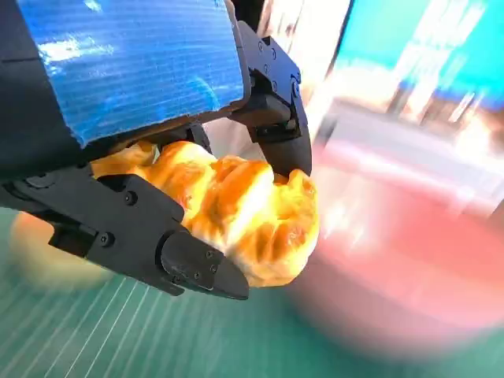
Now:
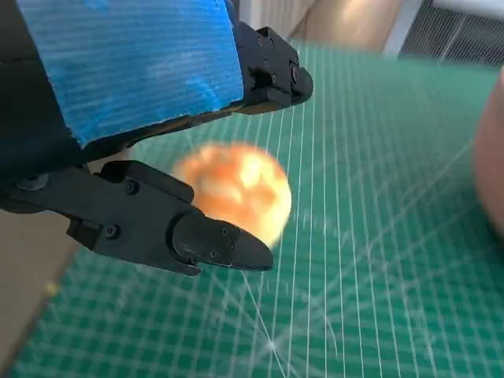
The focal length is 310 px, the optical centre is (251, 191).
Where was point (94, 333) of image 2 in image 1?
out of view
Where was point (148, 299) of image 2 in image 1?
out of view
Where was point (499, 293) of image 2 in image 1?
[295, 315]
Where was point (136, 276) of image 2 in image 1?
out of view
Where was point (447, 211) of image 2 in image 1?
hidden
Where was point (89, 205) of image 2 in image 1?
on the gripper
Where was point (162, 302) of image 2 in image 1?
out of view
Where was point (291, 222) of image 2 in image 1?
hidden
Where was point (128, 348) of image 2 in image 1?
out of view
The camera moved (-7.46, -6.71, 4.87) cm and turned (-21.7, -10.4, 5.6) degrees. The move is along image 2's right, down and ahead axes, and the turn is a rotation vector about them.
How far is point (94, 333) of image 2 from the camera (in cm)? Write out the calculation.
In image 1: out of view, so can't triangulate
Estimated depth ~ 16.1 cm
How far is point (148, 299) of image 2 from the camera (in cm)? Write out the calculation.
In image 1: out of view, so can't triangulate
Estimated depth ~ 17.4 cm
